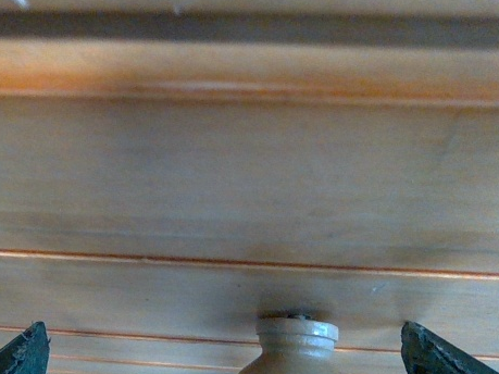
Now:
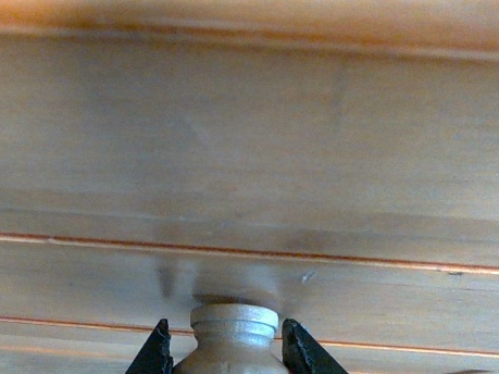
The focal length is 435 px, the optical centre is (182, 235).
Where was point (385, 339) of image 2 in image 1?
hidden
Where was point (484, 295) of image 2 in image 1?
out of view
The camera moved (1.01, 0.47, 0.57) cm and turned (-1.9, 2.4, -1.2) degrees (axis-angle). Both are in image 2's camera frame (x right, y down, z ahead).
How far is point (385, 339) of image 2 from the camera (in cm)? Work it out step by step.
Match in image 1: hidden, so can't triangulate
Estimated depth ≈ 10.9 cm
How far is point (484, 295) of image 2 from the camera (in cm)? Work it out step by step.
Match in image 1: out of view, so can't triangulate
Estimated depth ≈ 7.3 cm
